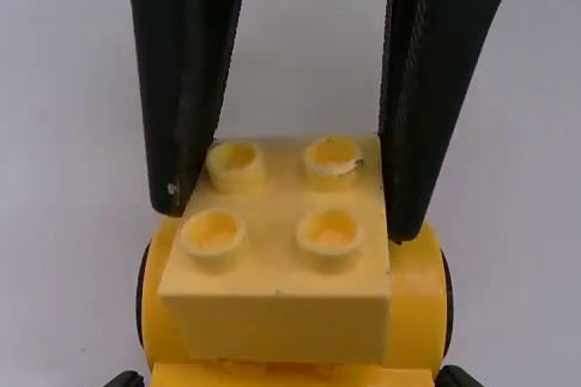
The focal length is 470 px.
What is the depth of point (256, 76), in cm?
16.9
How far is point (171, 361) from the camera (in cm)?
8.5
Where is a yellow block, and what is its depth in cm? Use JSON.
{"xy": [274, 276], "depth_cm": 6.6}
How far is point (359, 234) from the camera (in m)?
0.07
